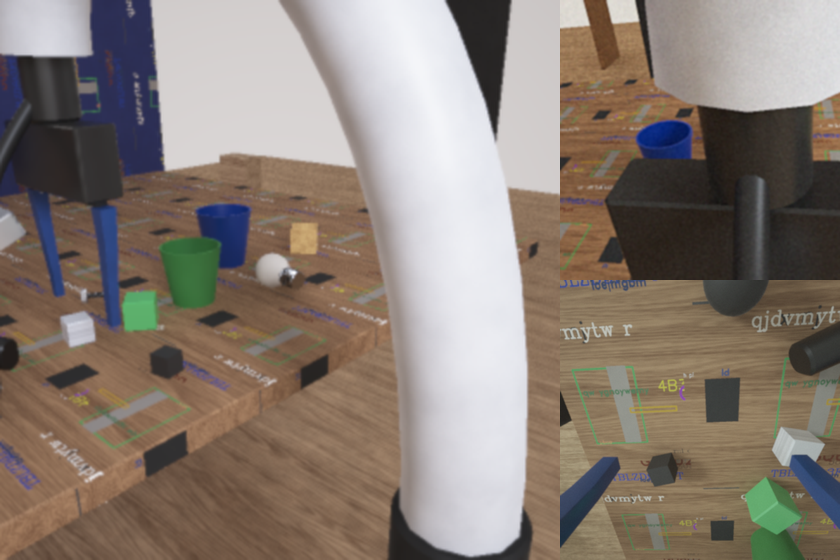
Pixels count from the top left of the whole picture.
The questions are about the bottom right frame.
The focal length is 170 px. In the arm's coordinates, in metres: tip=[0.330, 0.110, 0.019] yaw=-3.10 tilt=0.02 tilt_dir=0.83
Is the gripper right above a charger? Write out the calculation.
Charger: pixel (816, 351)
Spot straight below the gripper: (704, 415)
Offset right in the picture ≈ 0.078 m
Offset up in the picture ≈ 0.060 m
Picture right, in the arm's axes = (cos(yaw), sin(yaw)) = (cos(-3.10), sin(-3.10)) = (-0.999, -0.042)
Picture up, in the arm's axes = (-sin(yaw), cos(yaw)) = (0.042, -0.999)
Move = offset right × picture right + offset up × picture up = 0.078 × (-0.999, -0.042) + 0.060 × (0.042, -0.999) = (-0.075, -0.063) m
Goal = tip + move = (0.330, 0.110) + (-0.075, -0.063) = (0.255, 0.047) m
Length of the move = √((-0.075)² + (-0.063)²) = 0.098 m
Lined up (within 0.02 m)? 0.098 ≥ 0.02, so no
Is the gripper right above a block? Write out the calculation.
Block: pixel (772, 506)
Spot straight below the gripper: (704, 415)
Offset right in the picture ≈ 0.068 m
Offset up in the picture ≈ -0.085 m
Picture right, in the arm's axes = (cos(yaw), sin(yaw)) = (cos(-3.10), sin(-3.10)) = (-0.999, -0.042)
Picture up, in the arm's axes = (-sin(yaw), cos(yaw)) = (0.042, -0.999)
Move = offset right × picture right + offset up × picture up = 0.068 × (-0.999, -0.042) + (-0.085) × (0.042, -0.999) = (-0.072, 0.082) m
Goal = tip + move = (0.330, 0.110) + (-0.072, 0.082) = (0.258, 0.192) m
Length of the move = √((-0.072)² + 0.082²) = 0.109 m
Lined up (within 0.02 m)? 0.109 ≥ 0.02, so no
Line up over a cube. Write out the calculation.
Cube: pixel (662, 469)
Spot straight below the gripper: (704, 415)
Offset right in the picture ≈ -0.043 m
Offset up in the picture ≈ -0.049 m
Picture right, in the arm's axes = (cos(yaw), sin(yaw)) = (cos(-3.10), sin(-3.10)) = (-0.999, -0.042)
Picture up, in the arm's axes = (-sin(yaw), cos(yaw)) = (0.042, -0.999)
Move = offset right × picture right + offset up × picture up = -0.043 × (-0.999, -0.042) + (-0.049) × (0.042, -0.999) = (0.041, 0.051) m
Goal = tip + move = (0.330, 0.110) + (0.041, 0.051) = (0.371, 0.161) m
Length of the move = √(0.041² + 0.051²) = 0.065 m
Lined up before moving (within 0.02 m)? 0.065 ≥ 0.02, so no
